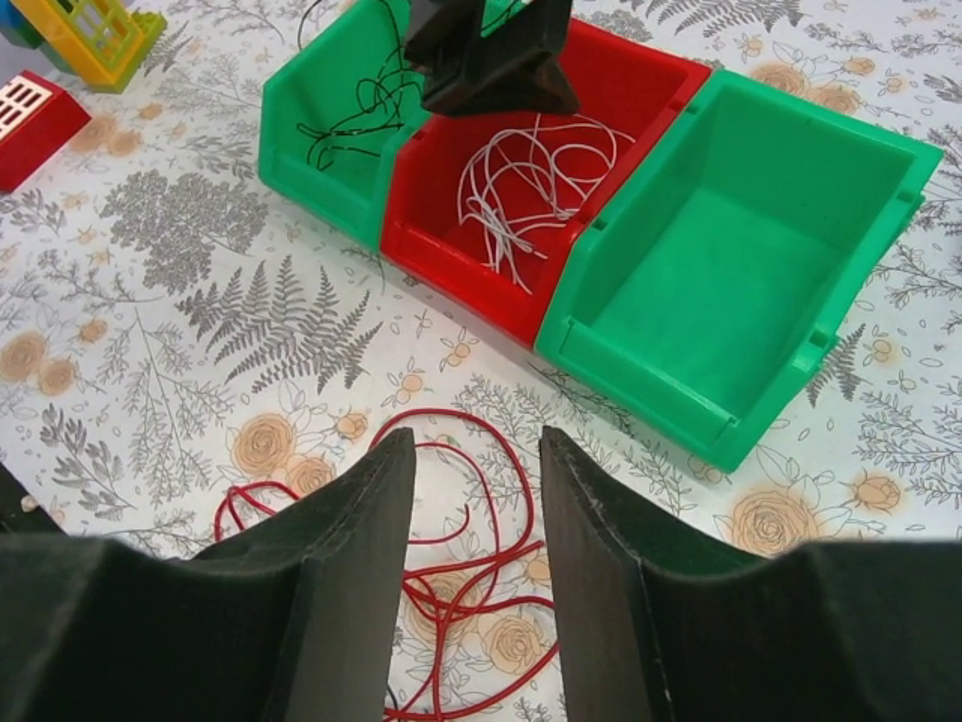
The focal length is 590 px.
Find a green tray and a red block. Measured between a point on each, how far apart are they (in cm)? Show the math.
Green tray: at (707, 292), depth ≈ 35.3 cm
Red block: at (41, 116), depth ≈ 49.2 cm
Gap across the image ≈ 53.3 cm
Depth gap = 49.2 - 35.3 = 13.9 cm
Straight-line distance = sqrt(gap across the image^2 + depth gap^2) = sqrt(53.3^2 + 13.9^2) = 55.1 cm
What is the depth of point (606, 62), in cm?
35.6
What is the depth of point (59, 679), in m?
0.031
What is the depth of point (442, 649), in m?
0.295
